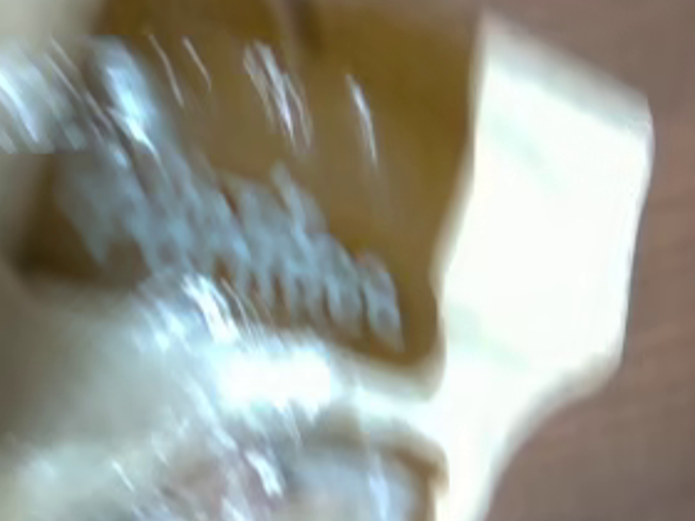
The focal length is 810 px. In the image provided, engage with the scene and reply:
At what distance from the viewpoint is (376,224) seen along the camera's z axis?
14.4 centimetres

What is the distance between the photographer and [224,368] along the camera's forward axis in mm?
133

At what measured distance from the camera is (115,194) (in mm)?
125

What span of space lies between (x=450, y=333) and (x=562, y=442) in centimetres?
3.9

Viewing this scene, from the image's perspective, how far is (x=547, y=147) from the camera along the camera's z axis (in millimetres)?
159

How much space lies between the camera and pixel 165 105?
0.127 metres

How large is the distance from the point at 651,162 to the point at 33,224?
0.118 m

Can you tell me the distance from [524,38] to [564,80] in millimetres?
12

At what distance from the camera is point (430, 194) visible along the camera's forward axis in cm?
14.9

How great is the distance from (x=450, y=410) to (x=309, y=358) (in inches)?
1.27

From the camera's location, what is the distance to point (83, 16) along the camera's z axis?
0.121 m

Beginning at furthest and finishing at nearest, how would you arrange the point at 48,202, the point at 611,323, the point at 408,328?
the point at 611,323
the point at 408,328
the point at 48,202

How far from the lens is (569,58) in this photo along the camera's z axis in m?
0.160

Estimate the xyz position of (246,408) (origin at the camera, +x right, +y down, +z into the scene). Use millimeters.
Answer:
(-17, 25, 136)

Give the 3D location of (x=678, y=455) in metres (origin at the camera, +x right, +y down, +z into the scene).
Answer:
(0.071, 0.043, 0.185)

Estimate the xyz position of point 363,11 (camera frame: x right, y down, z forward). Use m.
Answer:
(0.002, -0.042, 0.142)

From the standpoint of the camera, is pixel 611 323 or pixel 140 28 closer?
pixel 140 28

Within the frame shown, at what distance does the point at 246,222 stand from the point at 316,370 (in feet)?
0.094

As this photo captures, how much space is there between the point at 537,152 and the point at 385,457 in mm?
63

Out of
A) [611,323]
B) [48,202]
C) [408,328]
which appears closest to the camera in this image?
[48,202]

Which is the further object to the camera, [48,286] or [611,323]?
[611,323]

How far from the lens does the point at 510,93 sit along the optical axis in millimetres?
155

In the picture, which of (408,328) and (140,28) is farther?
(408,328)
